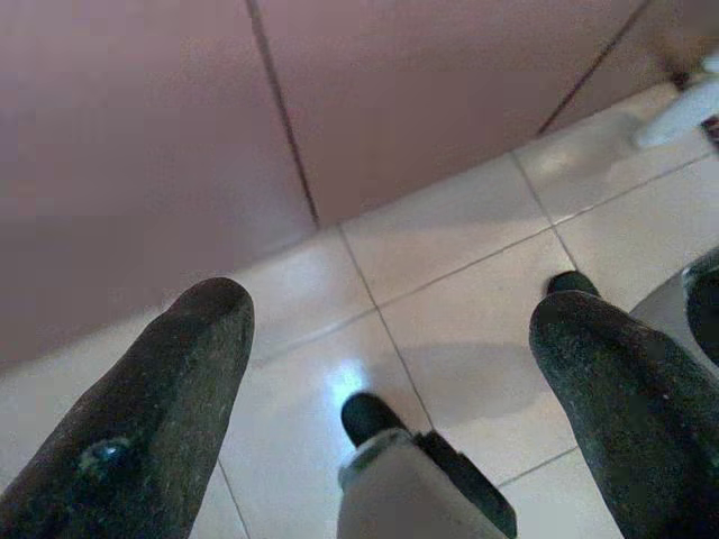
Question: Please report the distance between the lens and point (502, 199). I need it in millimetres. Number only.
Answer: 700

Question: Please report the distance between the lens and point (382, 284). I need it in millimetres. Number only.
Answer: 678

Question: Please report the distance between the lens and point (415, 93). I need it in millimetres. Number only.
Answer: 393

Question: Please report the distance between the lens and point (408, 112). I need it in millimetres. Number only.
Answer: 422

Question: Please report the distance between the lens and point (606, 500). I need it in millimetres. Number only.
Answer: 78

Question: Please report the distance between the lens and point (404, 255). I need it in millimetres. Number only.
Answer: 685

